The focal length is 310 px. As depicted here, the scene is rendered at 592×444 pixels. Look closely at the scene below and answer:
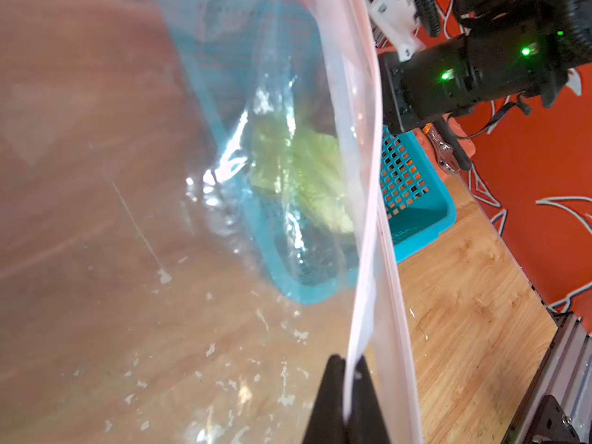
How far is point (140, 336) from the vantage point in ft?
0.982

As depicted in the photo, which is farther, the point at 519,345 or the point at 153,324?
the point at 519,345

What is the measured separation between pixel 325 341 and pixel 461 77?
27.9 centimetres

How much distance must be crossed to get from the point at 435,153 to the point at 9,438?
54.1 centimetres

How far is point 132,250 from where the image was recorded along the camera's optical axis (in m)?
0.323

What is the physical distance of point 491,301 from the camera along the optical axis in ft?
1.591

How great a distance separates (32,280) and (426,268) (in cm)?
43.7

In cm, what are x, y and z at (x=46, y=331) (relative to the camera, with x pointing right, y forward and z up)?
(-18.4, 27.9, -7.5)

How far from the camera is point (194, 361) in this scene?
30.6 cm

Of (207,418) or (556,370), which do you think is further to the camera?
(556,370)

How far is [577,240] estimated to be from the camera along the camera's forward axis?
1.712 ft

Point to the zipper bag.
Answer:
[87, 163]

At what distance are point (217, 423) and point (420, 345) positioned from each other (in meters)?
0.250

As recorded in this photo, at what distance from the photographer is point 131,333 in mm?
298

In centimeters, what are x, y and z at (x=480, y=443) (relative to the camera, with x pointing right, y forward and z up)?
(22.8, 37.7, -25.4)

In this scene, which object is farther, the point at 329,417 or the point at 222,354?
the point at 222,354

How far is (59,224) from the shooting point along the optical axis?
31.0 centimetres

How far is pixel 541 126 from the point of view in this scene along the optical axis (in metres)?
0.513
